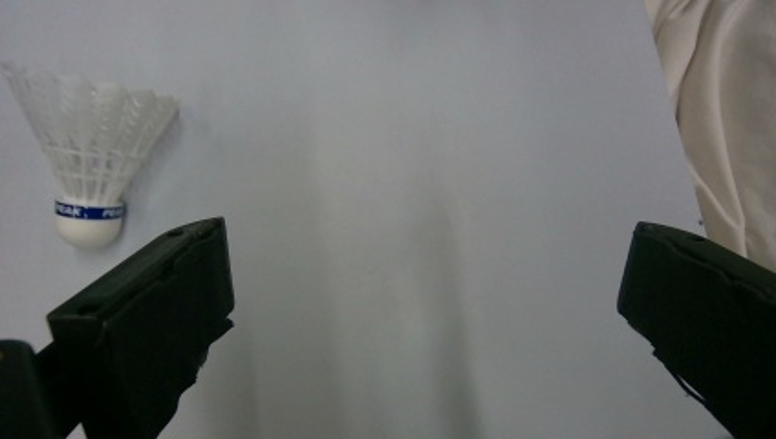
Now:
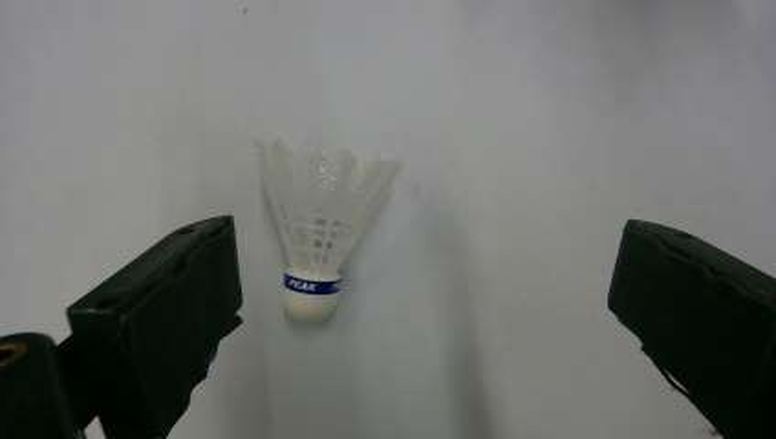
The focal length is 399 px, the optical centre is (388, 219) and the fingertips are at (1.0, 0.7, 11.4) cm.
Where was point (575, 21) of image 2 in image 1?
out of view
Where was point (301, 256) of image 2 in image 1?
[73, 184]
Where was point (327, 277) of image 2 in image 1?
[106, 204]
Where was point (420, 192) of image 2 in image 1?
[207, 129]
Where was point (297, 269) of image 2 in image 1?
[69, 196]
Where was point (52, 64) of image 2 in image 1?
out of view
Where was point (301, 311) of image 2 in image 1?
[77, 236]
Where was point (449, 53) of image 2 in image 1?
out of view
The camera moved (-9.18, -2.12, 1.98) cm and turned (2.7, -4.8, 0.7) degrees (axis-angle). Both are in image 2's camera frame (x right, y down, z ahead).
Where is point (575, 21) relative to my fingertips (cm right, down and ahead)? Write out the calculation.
Match in image 1: out of view, so can't triangulate
Estimated depth ≈ 20.1 cm
Right of the camera = (x − centre x) × depth / focal length = (575 − 388) × 20.1 / 399 = 9.4 cm
Down from the camera = (y − centre y) × depth / focal length = (21 − 219) × 20.1 / 399 = -10.0 cm
Offset = (right, down, depth) − fingertips = (9.4, -10.0, 20.1) − (1.0, 0.7, 11.4) = (8.4, -10.7, 8.7) cm
If I closed now, would that point be between the fingertips? no
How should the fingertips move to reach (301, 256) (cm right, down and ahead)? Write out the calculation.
Match in image 1: (73, 184)
Lens distortion: small
Without the rotation = (73, 184) rotated by (-2.7, 4.8, -0.7) degrees = (124, 208)
Shift in x = 124 − 301 = -177 px
Pixels from centre = 124 − 388 = -264 px
Depth = (focal length × move right − pixels from centre × move ahead) / shift = (399 × (-9.18) − (-264) × 1.98) / (-177) = (-3662.82 − (-522.72)) / (-177) = -3140.1 / (-177) = 17.7 cm
Right of the camera = (x − centre x) × depth / focal length = (301 − 388) × 17.7 / 399 = -3.9 cm
Down from the camera = (y − centre y) × depth / focal length = (256 − 219) × 17.7 / 399 = 1.6 cm
Offset = (right, down, depth) − fingertips = (-3.9, 1.6, 17.7) − (1.0, 0.7, 11.4) = (-4.9, 0.9, 6.3) cm
If I closed now, would that point be between the fingertips? no
